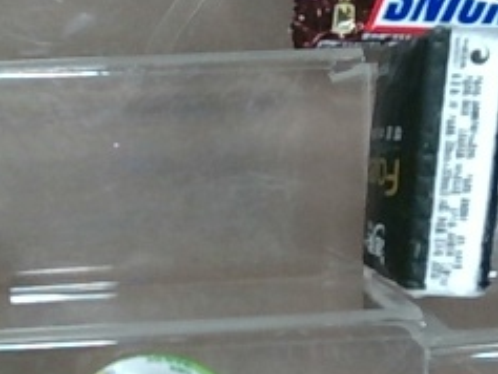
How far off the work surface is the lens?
It's 14.4 inches up.
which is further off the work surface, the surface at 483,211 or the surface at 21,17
The surface at 483,211 is higher.
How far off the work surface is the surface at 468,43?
Its height is 5.6 inches.
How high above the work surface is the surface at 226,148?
It's 1.1 inches up.
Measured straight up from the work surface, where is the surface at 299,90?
Its height is 1.1 inches.
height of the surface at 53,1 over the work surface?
It's 0.0 inches up.
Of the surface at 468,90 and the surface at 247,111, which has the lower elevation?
The surface at 247,111 is lower.
